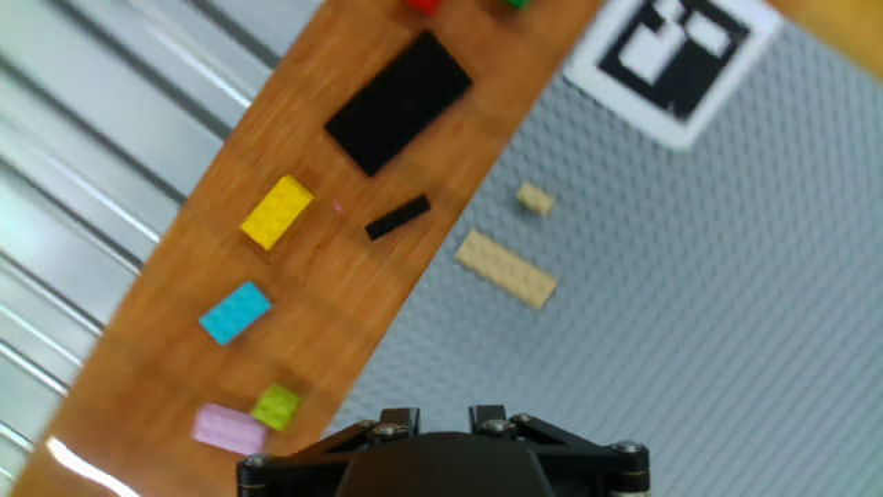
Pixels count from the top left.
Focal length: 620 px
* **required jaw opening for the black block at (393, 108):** 3 centimetres
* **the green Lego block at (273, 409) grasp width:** 2 centimetres
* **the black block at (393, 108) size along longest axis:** 6 centimetres
